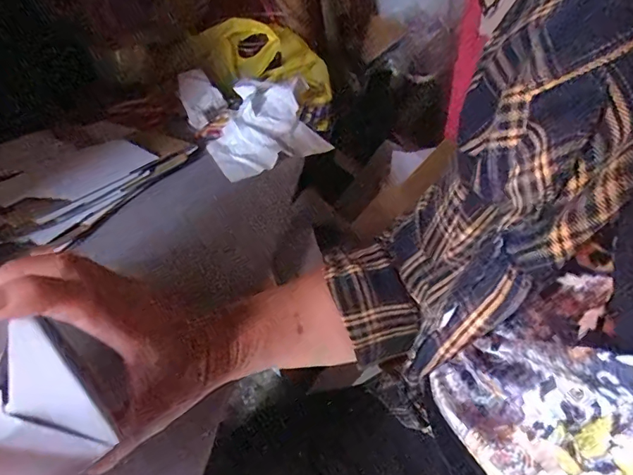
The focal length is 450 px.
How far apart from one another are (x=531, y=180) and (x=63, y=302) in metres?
0.207

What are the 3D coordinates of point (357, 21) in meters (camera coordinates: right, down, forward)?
(0.116, -0.618, 1.299)

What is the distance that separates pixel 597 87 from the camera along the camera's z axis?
0.157m

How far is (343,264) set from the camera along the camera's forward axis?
1.130ft

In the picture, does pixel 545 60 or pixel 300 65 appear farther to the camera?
pixel 300 65

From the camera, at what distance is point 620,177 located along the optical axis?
152 millimetres

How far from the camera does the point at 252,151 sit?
26.23 inches

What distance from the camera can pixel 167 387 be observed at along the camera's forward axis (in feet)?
0.840

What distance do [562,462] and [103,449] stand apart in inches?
7.69

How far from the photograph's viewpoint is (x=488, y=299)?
198 mm

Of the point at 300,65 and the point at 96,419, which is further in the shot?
the point at 300,65

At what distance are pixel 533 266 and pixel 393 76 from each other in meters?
1.058

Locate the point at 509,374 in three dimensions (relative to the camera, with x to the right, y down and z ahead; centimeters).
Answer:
(8.0, 5.7, 18.8)

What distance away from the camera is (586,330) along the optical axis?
178mm

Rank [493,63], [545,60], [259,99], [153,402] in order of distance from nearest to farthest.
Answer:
[545,60]
[493,63]
[153,402]
[259,99]

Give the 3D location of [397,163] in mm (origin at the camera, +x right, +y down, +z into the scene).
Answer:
(152, -139, 855)

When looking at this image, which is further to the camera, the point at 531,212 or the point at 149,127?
the point at 149,127

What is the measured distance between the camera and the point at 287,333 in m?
0.316

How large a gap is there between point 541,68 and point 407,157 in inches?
27.30

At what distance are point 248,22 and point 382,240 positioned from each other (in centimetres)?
56.7

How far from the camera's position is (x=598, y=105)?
159 millimetres

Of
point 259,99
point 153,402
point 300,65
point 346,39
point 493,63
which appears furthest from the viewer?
point 346,39

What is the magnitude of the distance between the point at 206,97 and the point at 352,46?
27.48 inches
